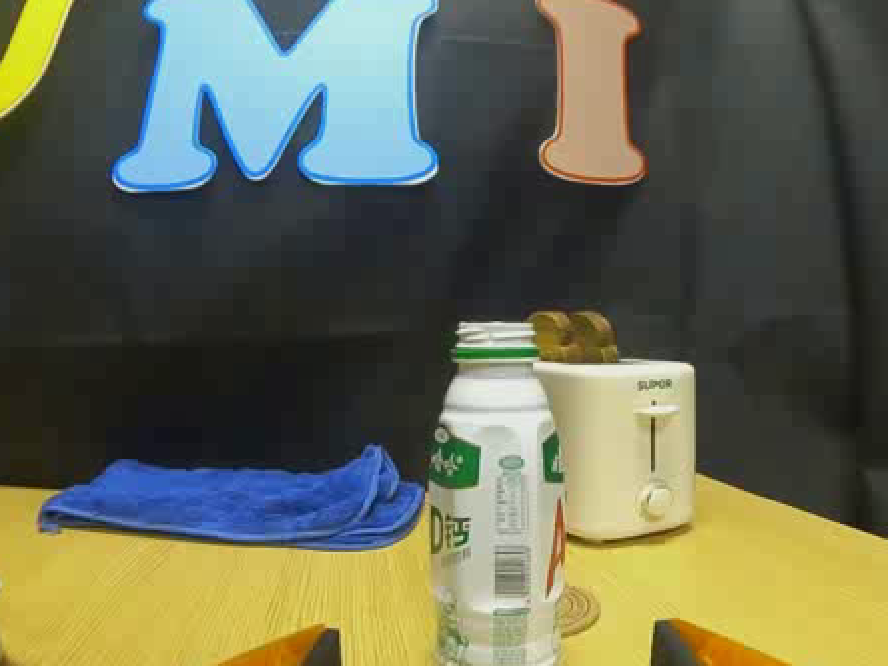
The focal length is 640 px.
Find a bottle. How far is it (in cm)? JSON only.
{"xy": [493, 463], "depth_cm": 25.3}
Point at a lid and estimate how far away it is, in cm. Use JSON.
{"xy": [483, 339], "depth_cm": 26.2}
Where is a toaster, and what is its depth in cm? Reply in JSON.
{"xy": [617, 399], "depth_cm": 46.9}
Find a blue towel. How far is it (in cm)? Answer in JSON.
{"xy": [342, 509], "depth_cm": 49.6}
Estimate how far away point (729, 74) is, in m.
0.77
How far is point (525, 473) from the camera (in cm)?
25.5
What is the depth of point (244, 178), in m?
0.59
